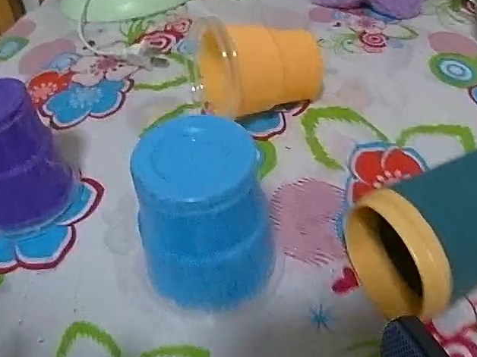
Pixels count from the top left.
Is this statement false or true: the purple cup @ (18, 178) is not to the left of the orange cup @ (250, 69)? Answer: false
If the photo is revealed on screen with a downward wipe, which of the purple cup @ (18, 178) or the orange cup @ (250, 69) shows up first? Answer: the orange cup
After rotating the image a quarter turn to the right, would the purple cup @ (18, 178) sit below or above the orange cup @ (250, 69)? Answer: above
